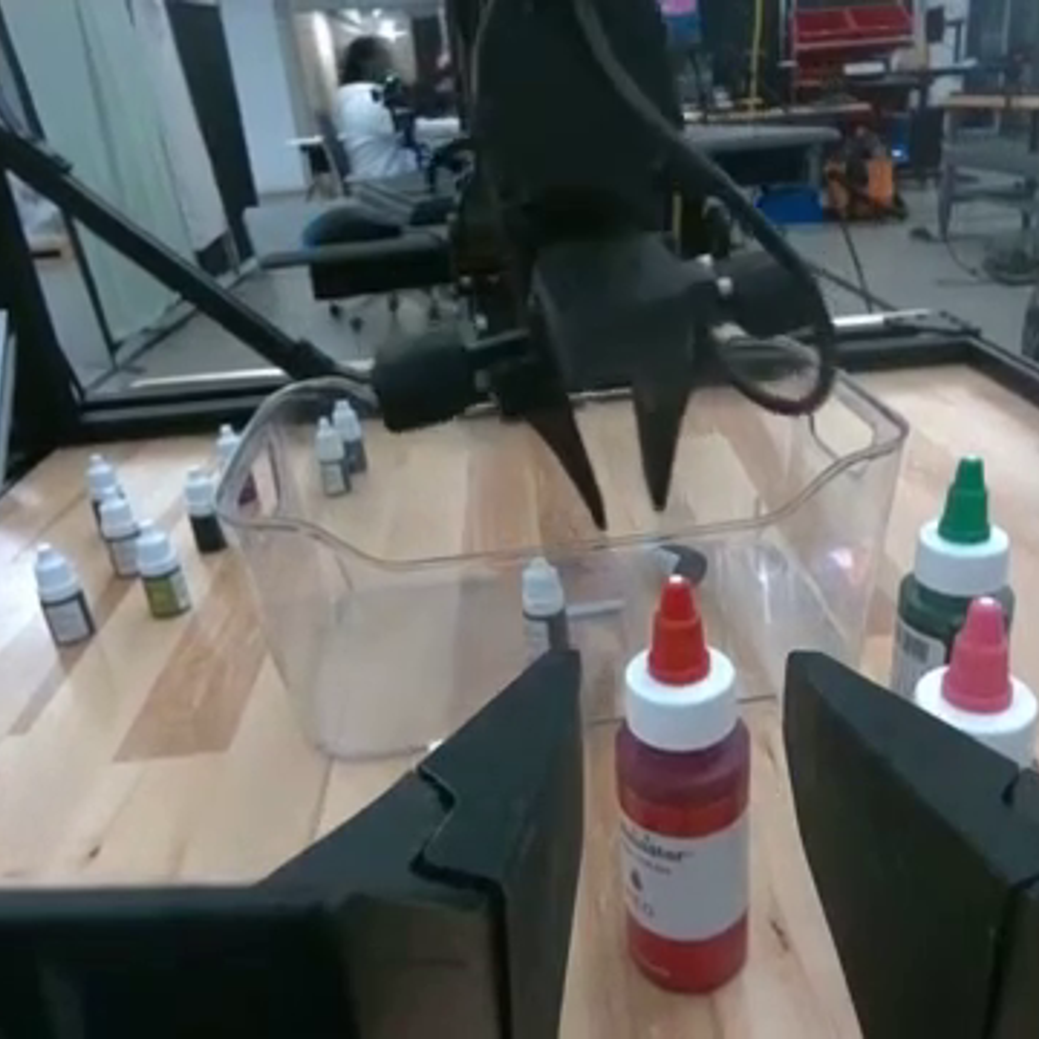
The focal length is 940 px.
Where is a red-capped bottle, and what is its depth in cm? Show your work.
Position in the image: (685, 746)
Opposite edges: (619, 785), (748, 785)
Size in pixels = 748 - 619 = 129 px
Real size ~ 3.2 cm
Depth = focal length * real size / size in pixels = 940 * 3.2 / 129 = 23.3 cm
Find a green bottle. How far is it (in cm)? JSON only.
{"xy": [959, 561], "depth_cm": 28.3}
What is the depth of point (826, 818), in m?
0.089
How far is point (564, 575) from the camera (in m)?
0.330
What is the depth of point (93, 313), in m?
3.631
